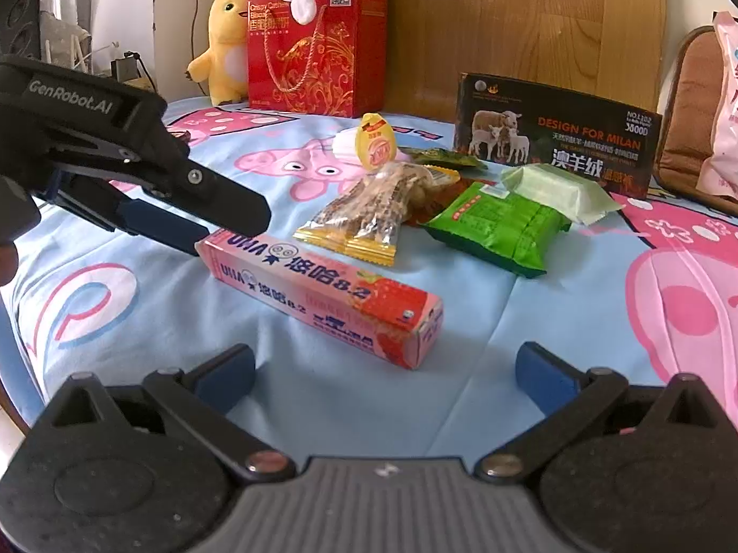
Q1. If a laser pointer held at the pale green packet located at column 559, row 191 put its dot on the white jelly cup located at column 375, row 144, in which direction across the image was it shining, left or right?
A1. left

Q2. After a left-right flip of the image, is the pale green packet located at column 559, row 191 to the left or right of the white jelly cup located at column 375, row 144?
A2. left

